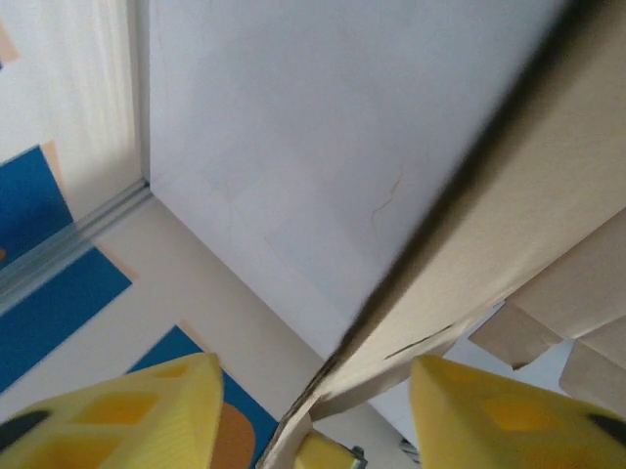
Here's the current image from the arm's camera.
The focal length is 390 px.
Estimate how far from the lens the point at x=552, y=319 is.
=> Roughly 25.4 cm from the viewpoint.
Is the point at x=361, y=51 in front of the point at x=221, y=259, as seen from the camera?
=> yes
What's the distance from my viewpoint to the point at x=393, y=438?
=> Maybe 77.1 cm.
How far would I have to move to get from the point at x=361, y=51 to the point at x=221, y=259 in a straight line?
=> About 52.0 cm, straight-line.
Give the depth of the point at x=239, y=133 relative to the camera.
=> Roughly 40.8 cm.
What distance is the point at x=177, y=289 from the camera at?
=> Roughly 71.9 cm.
